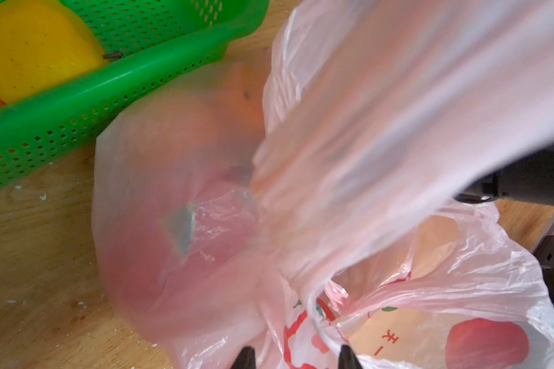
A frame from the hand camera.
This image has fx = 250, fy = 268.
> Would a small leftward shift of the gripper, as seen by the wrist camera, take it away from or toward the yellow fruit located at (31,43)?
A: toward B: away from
A
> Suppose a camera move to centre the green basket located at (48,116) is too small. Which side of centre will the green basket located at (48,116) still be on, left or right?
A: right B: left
B
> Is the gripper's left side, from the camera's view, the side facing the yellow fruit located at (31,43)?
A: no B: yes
B
